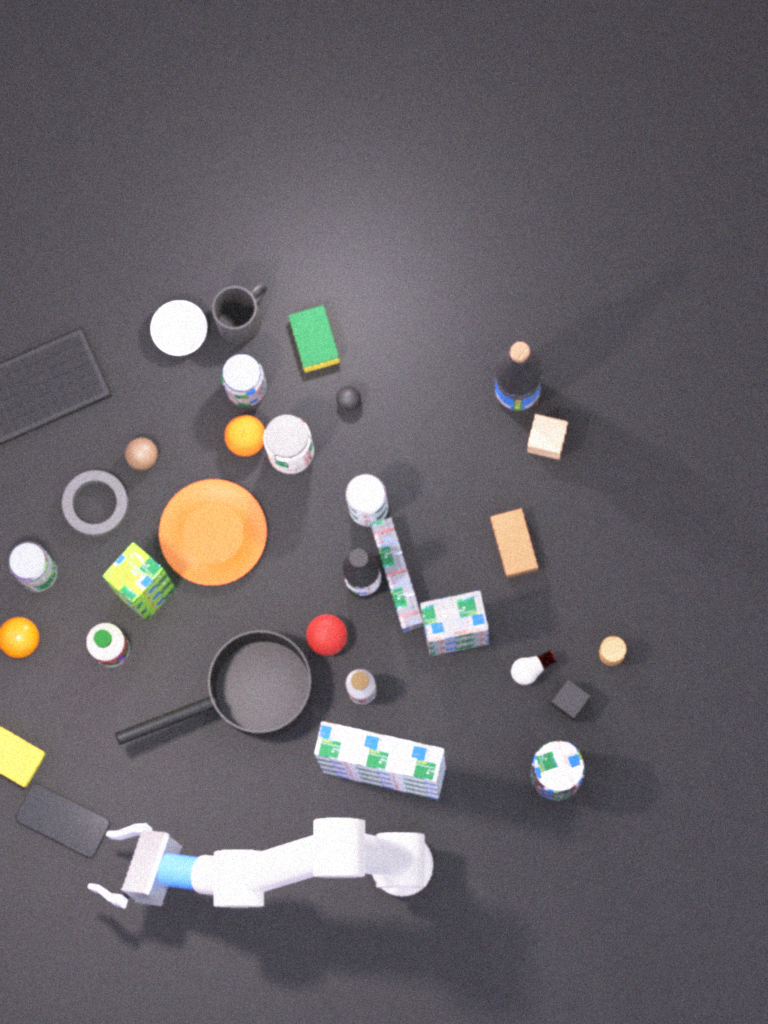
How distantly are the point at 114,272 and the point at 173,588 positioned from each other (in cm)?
57.0

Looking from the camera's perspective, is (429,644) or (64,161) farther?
(64,161)

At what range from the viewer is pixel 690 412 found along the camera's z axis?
4886 millimetres

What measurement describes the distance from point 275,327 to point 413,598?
53.9 cm

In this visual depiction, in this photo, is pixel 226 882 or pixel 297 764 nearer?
pixel 226 882

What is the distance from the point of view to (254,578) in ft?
15.93

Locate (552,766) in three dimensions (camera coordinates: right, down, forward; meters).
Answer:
(0.272, 0.411, 4.628)

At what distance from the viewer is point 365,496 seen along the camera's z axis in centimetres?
475.1

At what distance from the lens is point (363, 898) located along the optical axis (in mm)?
4746

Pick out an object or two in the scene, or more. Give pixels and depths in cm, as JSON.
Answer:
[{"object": "bottle", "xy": [361, 686], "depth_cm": 469.0}, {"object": "box", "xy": [455, 623], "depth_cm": 466.3}]

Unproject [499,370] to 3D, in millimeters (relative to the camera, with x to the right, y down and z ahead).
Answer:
(190, -232, 4707)

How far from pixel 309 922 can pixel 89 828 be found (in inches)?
15.69

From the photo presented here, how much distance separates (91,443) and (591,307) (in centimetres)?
88.9

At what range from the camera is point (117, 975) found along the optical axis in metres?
4.73

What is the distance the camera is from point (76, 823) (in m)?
4.78

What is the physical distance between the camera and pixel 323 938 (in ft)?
15.54

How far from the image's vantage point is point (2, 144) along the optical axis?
5016mm
